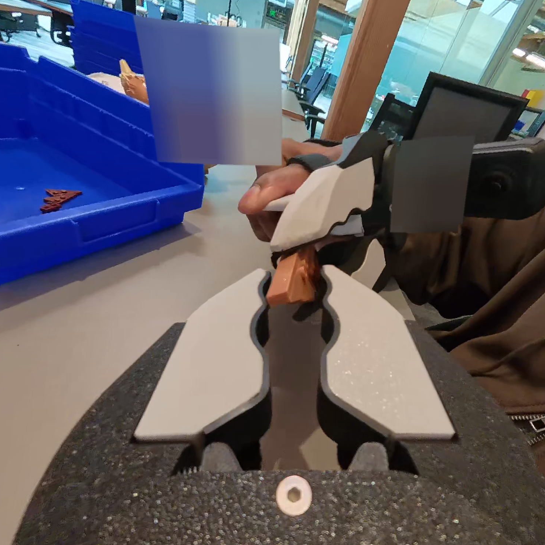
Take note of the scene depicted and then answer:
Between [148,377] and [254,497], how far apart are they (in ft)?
0.139

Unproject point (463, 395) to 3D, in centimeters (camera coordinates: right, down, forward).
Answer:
(4.5, 3.0, 6.5)

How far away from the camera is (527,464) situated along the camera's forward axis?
5.1 cm

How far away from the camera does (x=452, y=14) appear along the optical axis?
10.551ft

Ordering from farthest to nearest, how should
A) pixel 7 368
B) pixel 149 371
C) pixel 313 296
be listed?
pixel 7 368, pixel 313 296, pixel 149 371

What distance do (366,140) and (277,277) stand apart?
10.6 cm

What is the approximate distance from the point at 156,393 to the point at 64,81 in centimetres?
45.8

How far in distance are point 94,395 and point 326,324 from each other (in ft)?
0.523

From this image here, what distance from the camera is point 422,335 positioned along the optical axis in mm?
84

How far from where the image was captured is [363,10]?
1423 millimetres

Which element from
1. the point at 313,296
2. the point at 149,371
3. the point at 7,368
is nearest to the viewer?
the point at 149,371

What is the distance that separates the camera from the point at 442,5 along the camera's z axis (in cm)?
344.5

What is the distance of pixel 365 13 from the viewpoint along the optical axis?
1403 millimetres

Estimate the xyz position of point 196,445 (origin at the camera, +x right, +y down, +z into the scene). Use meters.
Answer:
(-0.016, 0.037, 0.061)

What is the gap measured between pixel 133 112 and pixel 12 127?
19.5 centimetres

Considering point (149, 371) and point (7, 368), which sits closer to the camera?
point (149, 371)

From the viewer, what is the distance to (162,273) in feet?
0.942

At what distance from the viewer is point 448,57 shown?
3.076 m

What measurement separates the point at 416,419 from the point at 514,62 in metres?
5.018

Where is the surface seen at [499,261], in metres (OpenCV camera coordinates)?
(0.288, -0.012, 0.354)

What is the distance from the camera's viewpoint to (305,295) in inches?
4.75
